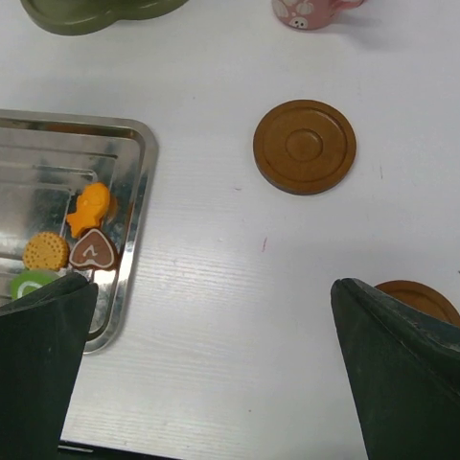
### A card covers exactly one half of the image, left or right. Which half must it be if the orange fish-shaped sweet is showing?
right

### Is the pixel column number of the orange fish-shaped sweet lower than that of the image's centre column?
yes

